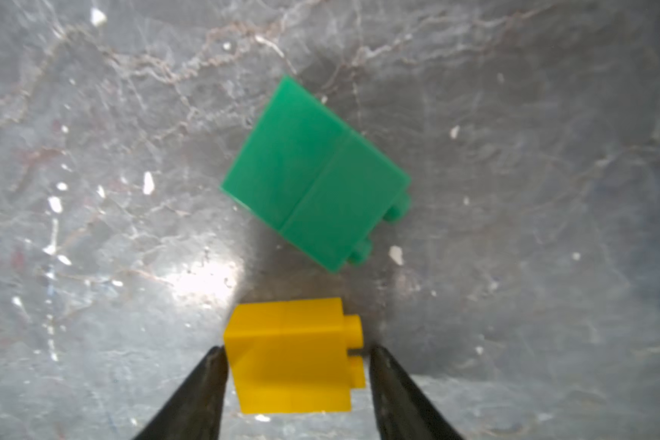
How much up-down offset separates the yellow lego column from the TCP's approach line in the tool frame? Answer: 0.02m up.
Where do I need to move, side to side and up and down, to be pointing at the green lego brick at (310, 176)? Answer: 0.00m to the right, 0.07m up.
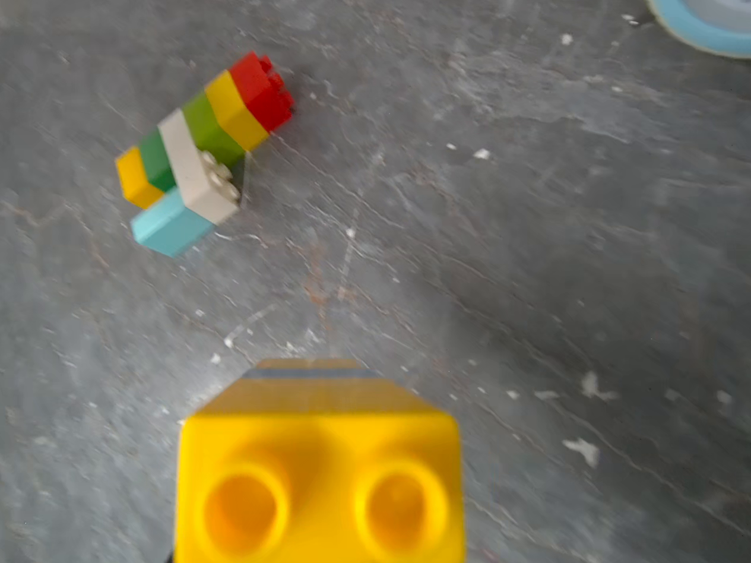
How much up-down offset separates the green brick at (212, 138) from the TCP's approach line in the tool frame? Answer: 0.04m up.
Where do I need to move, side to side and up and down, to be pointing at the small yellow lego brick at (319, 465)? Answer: 0.00m to the right, 0.04m up.
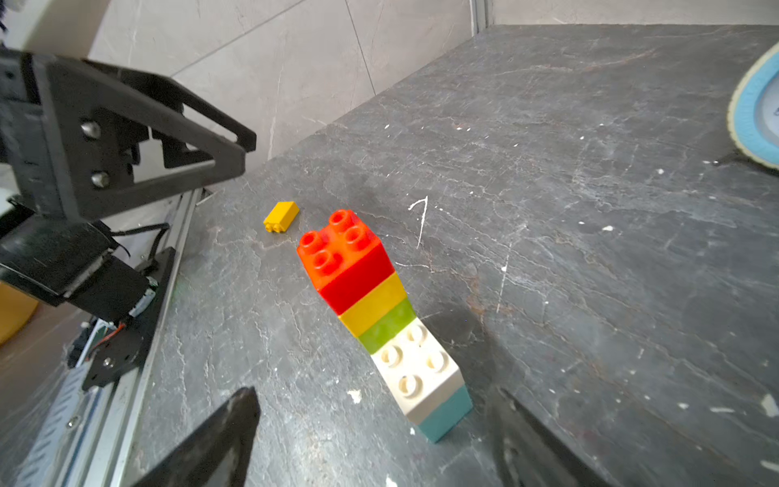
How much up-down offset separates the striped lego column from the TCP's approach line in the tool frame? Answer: 0.03m up.
